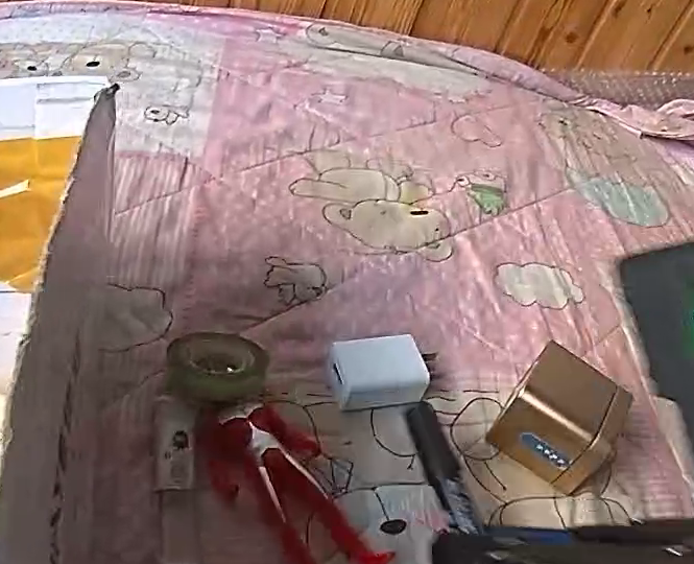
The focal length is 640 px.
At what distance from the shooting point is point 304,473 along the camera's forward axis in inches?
10.47

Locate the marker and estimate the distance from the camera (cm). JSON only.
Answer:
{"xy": [440, 457], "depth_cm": 28.0}

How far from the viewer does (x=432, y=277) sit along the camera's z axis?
39.0 cm

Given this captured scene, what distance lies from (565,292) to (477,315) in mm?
79

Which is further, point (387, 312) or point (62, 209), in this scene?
point (387, 312)

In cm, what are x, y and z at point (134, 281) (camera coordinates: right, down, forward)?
(-11.4, -0.5, 33.3)

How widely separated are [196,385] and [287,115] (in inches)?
10.93

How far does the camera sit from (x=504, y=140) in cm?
55.4

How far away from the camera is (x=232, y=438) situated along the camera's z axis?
0.887 feet

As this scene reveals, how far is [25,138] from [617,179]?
503mm

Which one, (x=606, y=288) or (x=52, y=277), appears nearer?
(x=52, y=277)

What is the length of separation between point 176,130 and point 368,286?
0.196 metres

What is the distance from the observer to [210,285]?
341 mm

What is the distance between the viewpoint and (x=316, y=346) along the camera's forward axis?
328 mm

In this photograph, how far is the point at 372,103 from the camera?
53.9cm

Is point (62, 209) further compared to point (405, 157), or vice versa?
point (405, 157)

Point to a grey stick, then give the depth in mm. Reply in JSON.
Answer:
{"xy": [174, 493], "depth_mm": 250}

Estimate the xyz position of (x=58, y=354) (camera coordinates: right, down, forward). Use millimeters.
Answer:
(-85, 16, 174)

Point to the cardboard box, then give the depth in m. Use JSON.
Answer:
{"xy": [47, 419], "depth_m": 0.159}

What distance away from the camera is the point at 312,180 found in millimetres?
437
